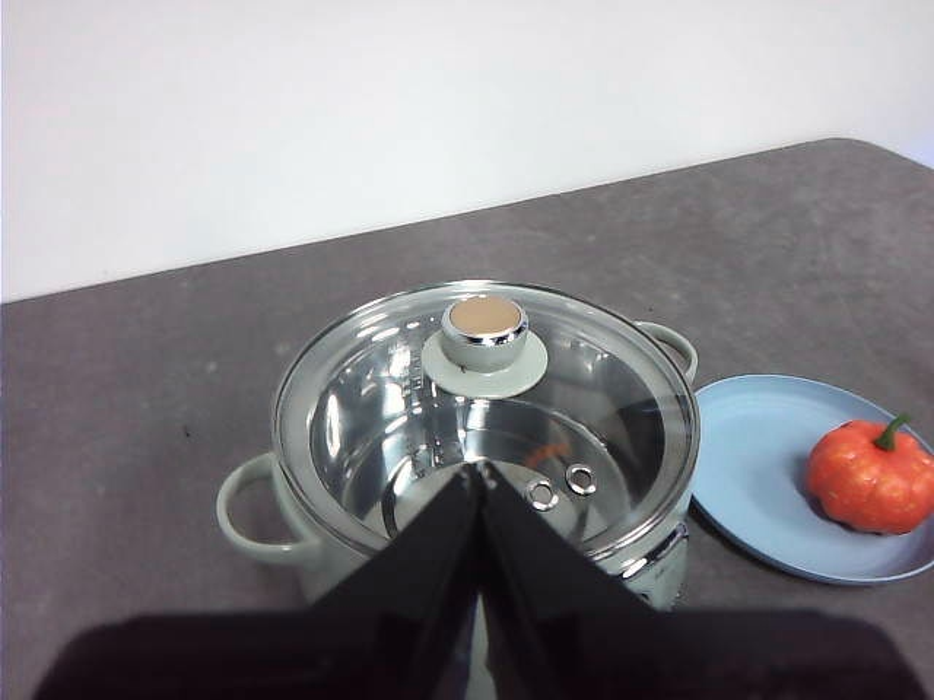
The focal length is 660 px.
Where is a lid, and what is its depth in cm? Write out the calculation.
Pixel: (530, 379)
Opposite edges: (275, 412), (696, 423)
Apparent size = sqrt((696 - 275)^2 + (423 - 412)^2) = 421 px
True size: about 23.1 cm
Depth = focal length * true size / apparent size = 660 * 23.1 / 421 = 36.2 cm
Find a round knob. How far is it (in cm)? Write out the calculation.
Pixel: (485, 328)
Opposite edges: (442, 333), (527, 333)
Apparent size = 527 - 442 = 85 px
True size: about 4.4 cm
Depth = focal length * true size / apparent size = 660 * 4.4 / 85 = 34.2 cm
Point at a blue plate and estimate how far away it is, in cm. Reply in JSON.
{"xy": [763, 422], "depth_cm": 54.5}
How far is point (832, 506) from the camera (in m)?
0.460
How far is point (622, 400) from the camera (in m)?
0.408
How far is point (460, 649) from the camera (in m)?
0.107
